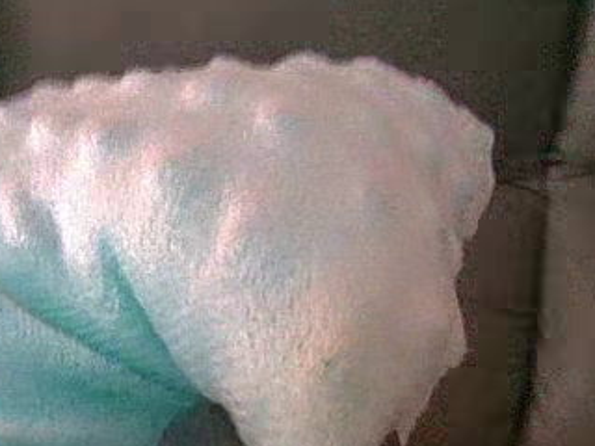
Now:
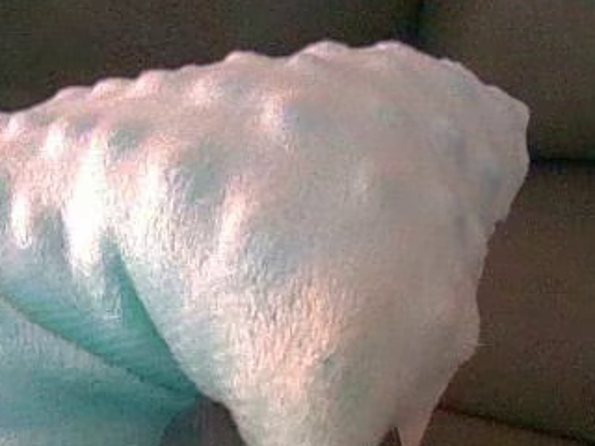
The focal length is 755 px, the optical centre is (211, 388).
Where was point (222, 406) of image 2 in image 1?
moved
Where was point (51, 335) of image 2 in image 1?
moved
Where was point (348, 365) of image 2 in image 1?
moved
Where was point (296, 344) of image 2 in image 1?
moved
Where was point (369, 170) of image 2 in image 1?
moved
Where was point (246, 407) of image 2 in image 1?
moved
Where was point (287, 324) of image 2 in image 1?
moved
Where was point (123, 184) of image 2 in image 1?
moved
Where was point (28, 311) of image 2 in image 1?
moved
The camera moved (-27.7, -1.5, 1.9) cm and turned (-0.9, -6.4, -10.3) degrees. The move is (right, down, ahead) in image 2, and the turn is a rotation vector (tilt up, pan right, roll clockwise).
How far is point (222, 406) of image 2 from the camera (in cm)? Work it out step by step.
Match in image 1: it moved, so can't triangulate
Depth ≈ 9.1 cm
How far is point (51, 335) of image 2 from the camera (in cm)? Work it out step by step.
Match in image 1: it moved, so can't triangulate
Depth ≈ 10.4 cm
